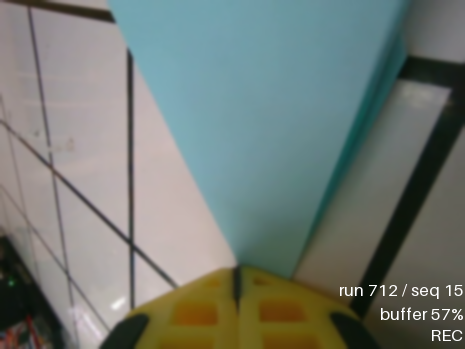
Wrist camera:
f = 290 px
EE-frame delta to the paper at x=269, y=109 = 7mm to the right, 57mm up, 1mm back.
